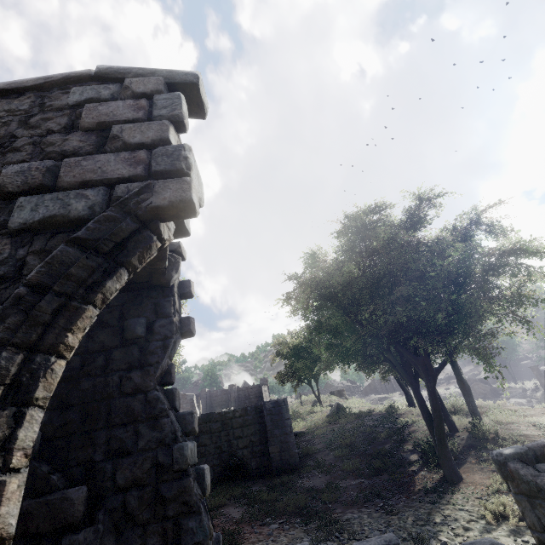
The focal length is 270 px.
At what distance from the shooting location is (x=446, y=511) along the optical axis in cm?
729

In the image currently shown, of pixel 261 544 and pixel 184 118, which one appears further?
pixel 261 544

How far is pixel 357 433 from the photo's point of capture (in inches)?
579

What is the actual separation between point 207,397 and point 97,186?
44590mm

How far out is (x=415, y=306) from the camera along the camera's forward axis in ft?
27.4

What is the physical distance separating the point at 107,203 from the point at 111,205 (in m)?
0.18

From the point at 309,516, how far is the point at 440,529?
3592mm

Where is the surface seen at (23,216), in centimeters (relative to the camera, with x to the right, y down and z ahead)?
(-186, -42, 204)

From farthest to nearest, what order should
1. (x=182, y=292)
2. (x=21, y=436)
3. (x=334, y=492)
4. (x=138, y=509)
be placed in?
(x=334, y=492) > (x=182, y=292) > (x=138, y=509) > (x=21, y=436)

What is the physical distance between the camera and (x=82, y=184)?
223 cm

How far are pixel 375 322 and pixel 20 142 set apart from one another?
993 centimetres

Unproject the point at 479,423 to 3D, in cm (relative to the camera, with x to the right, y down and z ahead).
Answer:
(892, 653, 1177)

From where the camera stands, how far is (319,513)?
8.19 meters

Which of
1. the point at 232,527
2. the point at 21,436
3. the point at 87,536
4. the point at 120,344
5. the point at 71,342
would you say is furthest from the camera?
the point at 232,527

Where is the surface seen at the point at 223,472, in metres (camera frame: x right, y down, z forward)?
(-2.41, 9.81, 13.39)

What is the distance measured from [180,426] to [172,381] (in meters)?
0.76

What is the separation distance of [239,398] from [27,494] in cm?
4141

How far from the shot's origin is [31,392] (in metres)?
1.60

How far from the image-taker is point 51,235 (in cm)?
202

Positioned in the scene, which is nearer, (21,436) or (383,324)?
(21,436)

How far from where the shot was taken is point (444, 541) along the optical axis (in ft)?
19.7

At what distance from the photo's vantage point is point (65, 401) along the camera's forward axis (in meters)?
4.41

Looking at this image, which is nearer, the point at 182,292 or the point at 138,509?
the point at 138,509
